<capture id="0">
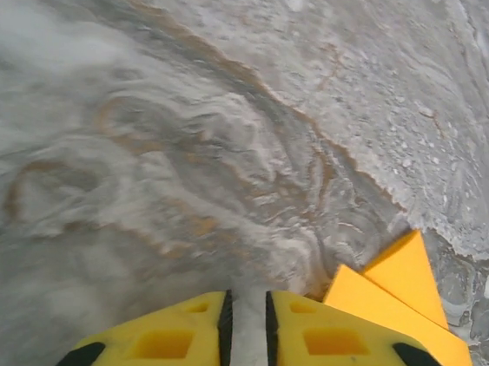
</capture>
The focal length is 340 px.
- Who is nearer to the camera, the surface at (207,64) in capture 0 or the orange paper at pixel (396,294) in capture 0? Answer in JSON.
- {"result": "surface at (207,64) in capture 0"}
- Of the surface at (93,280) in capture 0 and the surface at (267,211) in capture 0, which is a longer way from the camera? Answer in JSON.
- {"result": "surface at (267,211) in capture 0"}
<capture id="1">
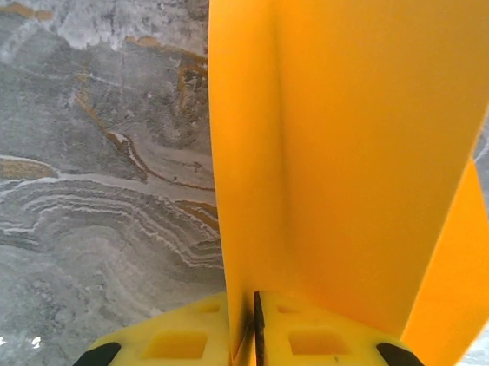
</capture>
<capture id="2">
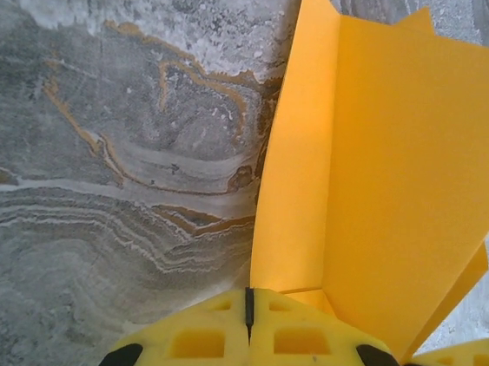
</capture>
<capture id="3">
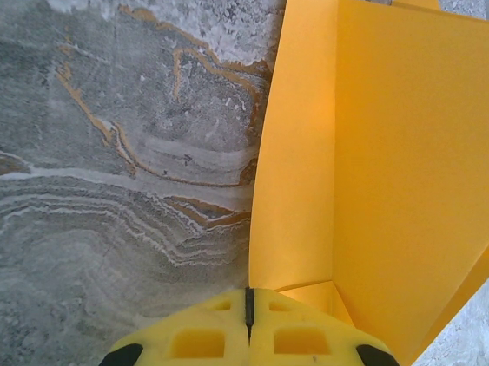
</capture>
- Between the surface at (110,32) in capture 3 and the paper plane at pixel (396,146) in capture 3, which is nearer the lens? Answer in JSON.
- {"result": "surface at (110,32) in capture 3"}
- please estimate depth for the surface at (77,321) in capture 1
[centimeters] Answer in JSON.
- {"result_cm": 8.9}
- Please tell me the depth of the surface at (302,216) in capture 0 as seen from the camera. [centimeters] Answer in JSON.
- {"result_cm": 11.4}
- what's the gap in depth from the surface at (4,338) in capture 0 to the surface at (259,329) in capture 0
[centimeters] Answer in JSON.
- {"result_cm": 3.2}
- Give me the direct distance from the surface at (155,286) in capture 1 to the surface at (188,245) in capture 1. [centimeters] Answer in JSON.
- {"result_cm": 1.4}
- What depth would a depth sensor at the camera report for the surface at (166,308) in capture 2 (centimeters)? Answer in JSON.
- {"result_cm": 9.5}
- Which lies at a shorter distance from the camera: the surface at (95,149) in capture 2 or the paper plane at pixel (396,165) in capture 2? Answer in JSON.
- {"result": "surface at (95,149) in capture 2"}
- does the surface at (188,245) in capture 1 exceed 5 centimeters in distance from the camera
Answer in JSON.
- {"result": true}
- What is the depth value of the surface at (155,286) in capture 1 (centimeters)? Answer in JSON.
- {"result_cm": 9.4}
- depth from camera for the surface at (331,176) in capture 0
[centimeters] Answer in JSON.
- {"result_cm": 12.2}
